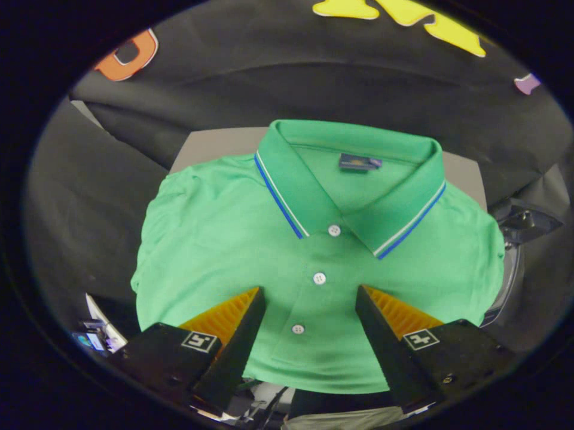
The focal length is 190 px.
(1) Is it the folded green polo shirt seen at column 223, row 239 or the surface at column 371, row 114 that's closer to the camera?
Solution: the folded green polo shirt seen at column 223, row 239
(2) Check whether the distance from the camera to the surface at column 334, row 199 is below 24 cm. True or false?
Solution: true
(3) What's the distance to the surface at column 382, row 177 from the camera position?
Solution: 13.9 cm
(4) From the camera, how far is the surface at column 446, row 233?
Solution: 11.2 cm
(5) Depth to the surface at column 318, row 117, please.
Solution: 54.2 cm
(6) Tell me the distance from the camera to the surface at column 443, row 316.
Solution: 8.8 cm
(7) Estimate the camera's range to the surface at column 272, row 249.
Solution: 13.3 cm
